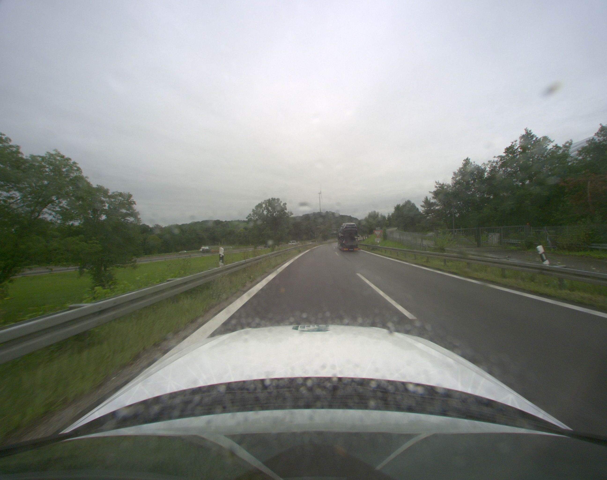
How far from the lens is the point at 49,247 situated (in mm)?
20280

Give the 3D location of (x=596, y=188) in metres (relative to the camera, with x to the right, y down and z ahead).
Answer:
(20.13, -3.46, 15.84)

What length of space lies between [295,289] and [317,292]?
2.64 ft

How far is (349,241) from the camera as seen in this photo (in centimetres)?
3307

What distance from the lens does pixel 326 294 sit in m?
6.47

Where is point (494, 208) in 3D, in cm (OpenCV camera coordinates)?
(2561, -403, 3119)

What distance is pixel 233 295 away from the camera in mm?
6321

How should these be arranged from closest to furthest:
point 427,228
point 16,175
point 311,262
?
point 311,262
point 16,175
point 427,228

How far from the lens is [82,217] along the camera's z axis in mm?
22755

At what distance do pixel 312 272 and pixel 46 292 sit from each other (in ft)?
148

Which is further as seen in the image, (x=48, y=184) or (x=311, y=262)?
(x=48, y=184)

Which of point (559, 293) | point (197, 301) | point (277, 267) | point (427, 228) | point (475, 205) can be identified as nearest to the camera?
point (197, 301)

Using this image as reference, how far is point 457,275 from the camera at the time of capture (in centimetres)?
969

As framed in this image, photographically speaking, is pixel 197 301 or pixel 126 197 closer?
pixel 197 301

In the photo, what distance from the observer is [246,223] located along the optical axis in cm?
5115

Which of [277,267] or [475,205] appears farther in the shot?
[475,205]

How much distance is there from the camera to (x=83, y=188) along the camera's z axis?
23397 mm

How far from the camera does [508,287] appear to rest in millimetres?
7250

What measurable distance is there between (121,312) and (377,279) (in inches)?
312

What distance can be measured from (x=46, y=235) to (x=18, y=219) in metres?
5.09

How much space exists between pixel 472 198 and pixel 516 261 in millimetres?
30769

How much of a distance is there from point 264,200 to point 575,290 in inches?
2029

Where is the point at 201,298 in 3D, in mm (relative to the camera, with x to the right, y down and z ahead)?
(-2568, 1416, 5474)
